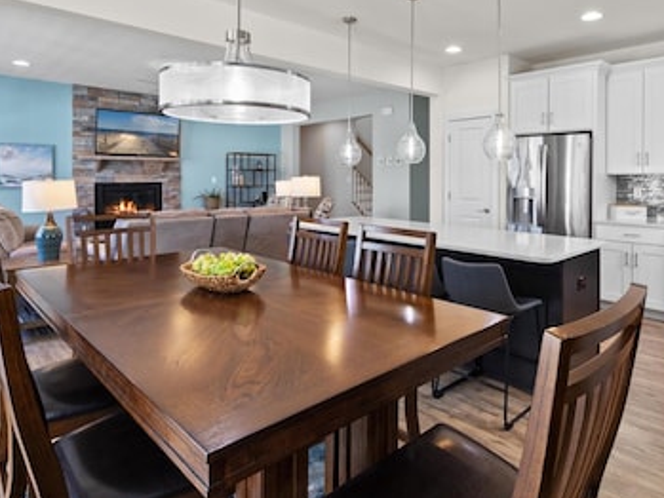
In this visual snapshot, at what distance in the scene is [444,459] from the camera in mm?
1246

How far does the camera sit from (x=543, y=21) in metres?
3.79

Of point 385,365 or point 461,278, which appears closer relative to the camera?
point 385,365

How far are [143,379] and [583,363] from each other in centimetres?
88

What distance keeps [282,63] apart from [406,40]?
1.27 metres

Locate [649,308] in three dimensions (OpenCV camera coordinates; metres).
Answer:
(2.82, 0.52, 4.16)

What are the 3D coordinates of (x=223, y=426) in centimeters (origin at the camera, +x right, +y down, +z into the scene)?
(-18, 30, 94)

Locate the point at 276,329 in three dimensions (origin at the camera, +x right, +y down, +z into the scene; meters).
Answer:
(-0.14, 0.22, 1.49)

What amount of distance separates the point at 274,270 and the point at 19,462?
1.19m

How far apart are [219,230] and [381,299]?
130 inches

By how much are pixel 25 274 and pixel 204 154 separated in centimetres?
717

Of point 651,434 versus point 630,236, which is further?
point 630,236

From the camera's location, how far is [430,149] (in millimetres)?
5767

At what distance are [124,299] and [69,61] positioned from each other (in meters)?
5.46

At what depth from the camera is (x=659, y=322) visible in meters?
4.07

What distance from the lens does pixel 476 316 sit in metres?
1.53

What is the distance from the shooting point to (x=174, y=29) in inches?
137

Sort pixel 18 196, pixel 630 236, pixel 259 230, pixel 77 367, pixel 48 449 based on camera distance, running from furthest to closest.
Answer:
pixel 18 196 → pixel 259 230 → pixel 630 236 → pixel 77 367 → pixel 48 449

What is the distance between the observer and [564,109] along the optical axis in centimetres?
455

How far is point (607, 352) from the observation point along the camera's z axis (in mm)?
801

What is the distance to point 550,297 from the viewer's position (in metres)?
2.80

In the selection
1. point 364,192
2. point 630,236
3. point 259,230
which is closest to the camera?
point 630,236

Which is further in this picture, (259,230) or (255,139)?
(255,139)
